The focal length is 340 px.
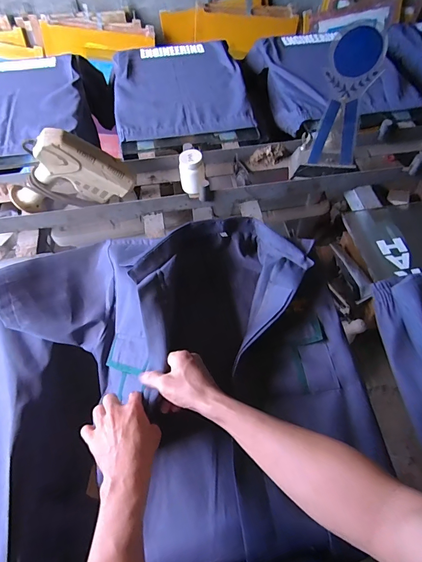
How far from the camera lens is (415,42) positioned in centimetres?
125.2

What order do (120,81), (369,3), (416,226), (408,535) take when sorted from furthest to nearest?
(369,3) > (120,81) > (416,226) > (408,535)

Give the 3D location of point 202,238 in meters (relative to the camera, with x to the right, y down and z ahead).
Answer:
(-0.018, -0.087, 0.703)

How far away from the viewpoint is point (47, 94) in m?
1.142

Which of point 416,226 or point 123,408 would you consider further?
point 416,226

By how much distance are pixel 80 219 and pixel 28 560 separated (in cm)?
64.7

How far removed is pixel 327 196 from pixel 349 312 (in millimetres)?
601

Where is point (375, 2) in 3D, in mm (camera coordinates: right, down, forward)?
(847, -1436, 1763)

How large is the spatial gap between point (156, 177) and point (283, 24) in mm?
1446

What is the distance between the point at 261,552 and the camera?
0.479 meters

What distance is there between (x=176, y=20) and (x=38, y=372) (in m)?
1.862

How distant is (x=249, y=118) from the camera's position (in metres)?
1.036

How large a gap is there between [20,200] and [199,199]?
0.434 metres

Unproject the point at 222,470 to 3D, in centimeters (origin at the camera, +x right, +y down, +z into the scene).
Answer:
(1.8, 29.4, 53.1)

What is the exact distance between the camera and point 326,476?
0.375m

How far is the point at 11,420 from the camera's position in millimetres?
570

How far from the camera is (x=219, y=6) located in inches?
71.09

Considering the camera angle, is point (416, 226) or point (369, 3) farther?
point (369, 3)

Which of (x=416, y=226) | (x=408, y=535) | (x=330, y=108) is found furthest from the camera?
(x=416, y=226)

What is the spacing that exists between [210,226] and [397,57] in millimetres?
1227

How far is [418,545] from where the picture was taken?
0.291 meters

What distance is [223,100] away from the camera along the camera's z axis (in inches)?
43.23

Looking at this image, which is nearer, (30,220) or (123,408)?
(123,408)
